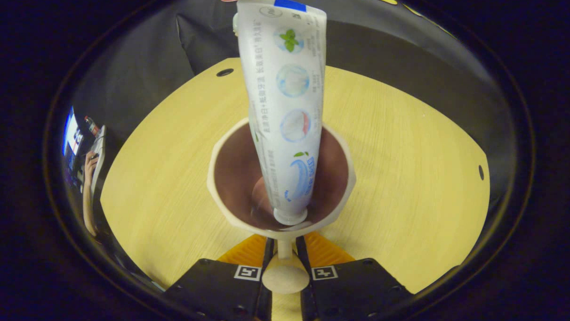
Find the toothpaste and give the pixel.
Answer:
(288, 114)

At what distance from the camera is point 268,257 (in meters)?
0.079

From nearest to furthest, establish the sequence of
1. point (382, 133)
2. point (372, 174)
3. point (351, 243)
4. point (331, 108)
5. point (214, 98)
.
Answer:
1. point (351, 243)
2. point (372, 174)
3. point (382, 133)
4. point (331, 108)
5. point (214, 98)

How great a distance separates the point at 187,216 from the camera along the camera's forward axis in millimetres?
189

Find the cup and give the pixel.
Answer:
[225, 176]

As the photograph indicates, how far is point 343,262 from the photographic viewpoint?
0.067 metres

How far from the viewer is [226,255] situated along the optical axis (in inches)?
2.99

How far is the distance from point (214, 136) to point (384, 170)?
1.008 feet

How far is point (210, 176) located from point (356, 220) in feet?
0.626

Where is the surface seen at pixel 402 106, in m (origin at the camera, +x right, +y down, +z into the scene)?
(0.301, -0.158, 0.275)

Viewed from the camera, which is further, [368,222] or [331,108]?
[331,108]

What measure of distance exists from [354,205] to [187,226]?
26.0cm

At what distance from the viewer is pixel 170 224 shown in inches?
7.12

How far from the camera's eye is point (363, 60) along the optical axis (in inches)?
9.73

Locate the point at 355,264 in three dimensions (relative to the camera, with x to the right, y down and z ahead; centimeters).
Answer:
(4.1, 7.0, 6.1)

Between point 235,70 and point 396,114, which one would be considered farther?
point 235,70

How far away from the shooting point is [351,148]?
0.755 feet

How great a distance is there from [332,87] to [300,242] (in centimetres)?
35.9

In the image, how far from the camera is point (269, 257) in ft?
0.261
